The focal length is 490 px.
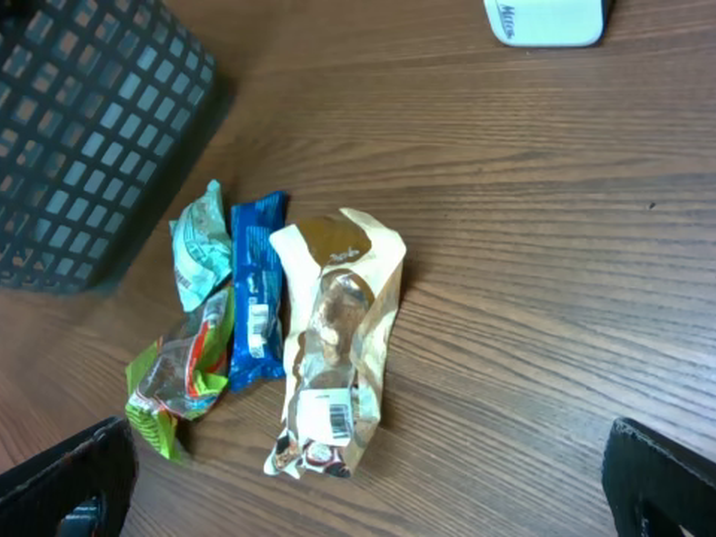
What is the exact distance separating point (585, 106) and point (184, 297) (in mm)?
401

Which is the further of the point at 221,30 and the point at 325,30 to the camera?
the point at 221,30

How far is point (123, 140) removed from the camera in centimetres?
55.8

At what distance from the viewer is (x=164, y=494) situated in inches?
18.40

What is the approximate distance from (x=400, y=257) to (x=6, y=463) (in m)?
0.63

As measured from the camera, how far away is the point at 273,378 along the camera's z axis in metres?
0.42

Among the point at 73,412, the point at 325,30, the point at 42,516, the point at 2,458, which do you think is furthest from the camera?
the point at 2,458

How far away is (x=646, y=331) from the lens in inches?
11.37

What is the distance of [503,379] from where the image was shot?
0.33 meters

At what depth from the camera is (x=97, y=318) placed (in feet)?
2.07

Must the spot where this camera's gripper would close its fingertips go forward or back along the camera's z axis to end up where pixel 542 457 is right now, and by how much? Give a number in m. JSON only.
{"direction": "forward", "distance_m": 0.204}

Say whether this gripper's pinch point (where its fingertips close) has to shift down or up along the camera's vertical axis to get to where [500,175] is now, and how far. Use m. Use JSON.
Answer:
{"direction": "up", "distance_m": 0.107}

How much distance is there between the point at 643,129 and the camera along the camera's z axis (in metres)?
0.33

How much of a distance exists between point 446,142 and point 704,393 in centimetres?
26.0

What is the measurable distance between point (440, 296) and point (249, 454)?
0.22 meters

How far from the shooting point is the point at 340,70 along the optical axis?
51.9 cm

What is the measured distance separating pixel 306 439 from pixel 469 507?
116mm

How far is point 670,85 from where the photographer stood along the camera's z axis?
0.33 meters

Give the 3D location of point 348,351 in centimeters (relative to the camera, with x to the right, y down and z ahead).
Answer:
(-0.7, 6.2, 36.6)

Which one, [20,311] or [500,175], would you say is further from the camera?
[20,311]

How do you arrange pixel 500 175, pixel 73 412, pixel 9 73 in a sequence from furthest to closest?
pixel 73 412 → pixel 9 73 → pixel 500 175

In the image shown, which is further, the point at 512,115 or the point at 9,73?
the point at 9,73

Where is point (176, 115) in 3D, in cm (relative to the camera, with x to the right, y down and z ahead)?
(-21.6, -18.3, 58.0)

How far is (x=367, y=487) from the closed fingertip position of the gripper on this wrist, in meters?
0.29

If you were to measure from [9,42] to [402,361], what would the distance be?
1.461 ft

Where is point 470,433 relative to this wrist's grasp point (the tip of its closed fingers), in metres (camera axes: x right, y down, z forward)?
(0.075, 0.078, 0.233)

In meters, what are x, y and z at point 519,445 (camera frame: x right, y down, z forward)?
(0.104, 0.114, 0.309)
